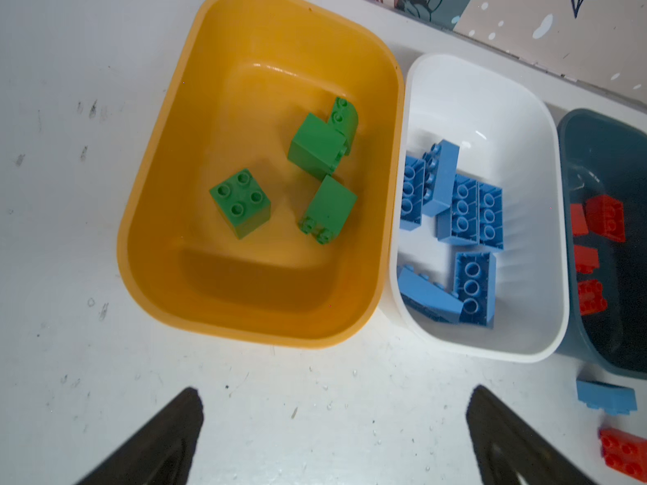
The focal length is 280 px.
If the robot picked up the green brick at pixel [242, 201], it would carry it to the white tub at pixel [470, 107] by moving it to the right in the frame.
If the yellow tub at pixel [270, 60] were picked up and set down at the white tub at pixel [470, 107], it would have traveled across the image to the right.
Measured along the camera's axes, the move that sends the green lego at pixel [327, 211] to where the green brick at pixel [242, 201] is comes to 6.1 centimeters to the left, 0.5 centimeters up and 2.3 centimeters back.
